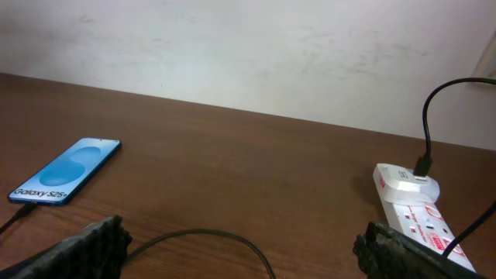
Which way, and how far, should the hand shift sideways to be centered on the white socket strip (cm)? A rough figure will do. Don't use digits.
=> twenty-one centimetres to the right
If we only count the gripper's forward direction, how far is the white socket strip from the fingertips (cm)? A rough figure will do. Don't use digits.
=> seventeen centimetres
